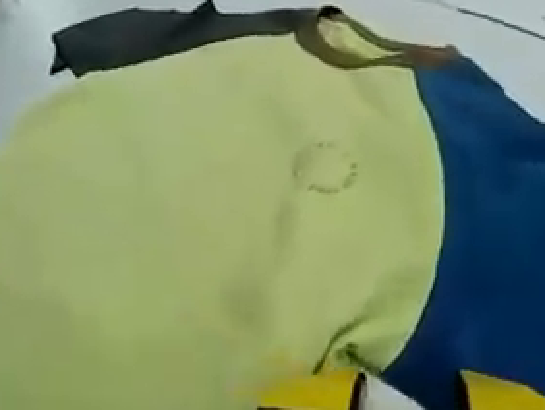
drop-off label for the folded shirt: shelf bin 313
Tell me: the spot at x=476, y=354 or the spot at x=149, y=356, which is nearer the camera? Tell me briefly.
The spot at x=476, y=354 sits closer.
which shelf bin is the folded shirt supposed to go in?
it should go in shelf bin 313.
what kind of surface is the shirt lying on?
it's lying on a plain, whitish surface.
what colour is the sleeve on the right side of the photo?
blue
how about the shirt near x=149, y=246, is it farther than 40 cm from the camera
no
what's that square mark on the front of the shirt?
it's a ring, not a square
